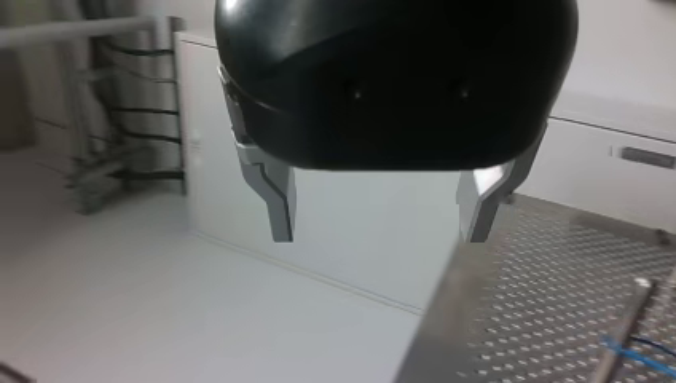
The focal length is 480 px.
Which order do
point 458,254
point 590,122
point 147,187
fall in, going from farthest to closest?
1. point 147,187
2. point 590,122
3. point 458,254

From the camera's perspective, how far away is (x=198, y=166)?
167.4 cm

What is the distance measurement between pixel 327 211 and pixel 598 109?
79.2 cm

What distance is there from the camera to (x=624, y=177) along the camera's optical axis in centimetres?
114.3

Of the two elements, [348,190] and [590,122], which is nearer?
[590,122]

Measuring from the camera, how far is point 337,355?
1337 mm

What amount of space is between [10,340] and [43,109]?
1302mm

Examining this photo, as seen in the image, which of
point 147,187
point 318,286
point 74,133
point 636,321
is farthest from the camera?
point 147,187

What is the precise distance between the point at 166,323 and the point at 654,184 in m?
1.303

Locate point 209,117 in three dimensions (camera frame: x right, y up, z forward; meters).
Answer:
(-0.436, 0.291, 1.580)

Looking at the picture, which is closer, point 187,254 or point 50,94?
point 187,254

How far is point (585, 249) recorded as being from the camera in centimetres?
63.3

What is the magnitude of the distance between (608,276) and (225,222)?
4.465 feet

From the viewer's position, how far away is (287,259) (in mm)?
1668

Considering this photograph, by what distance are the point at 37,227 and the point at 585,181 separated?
1772mm

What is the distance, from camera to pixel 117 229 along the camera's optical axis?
5.805 ft

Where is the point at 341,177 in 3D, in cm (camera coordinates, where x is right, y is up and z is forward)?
(-0.5, 8.6, 145.7)

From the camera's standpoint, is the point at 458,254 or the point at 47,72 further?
the point at 47,72

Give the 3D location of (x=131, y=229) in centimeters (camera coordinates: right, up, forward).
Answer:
(-77.6, -8.2, 178.0)

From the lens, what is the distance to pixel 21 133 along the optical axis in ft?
7.405

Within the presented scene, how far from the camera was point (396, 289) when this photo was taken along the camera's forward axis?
151.9 centimetres

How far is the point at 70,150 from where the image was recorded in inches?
71.39

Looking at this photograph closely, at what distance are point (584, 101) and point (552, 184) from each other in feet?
0.687
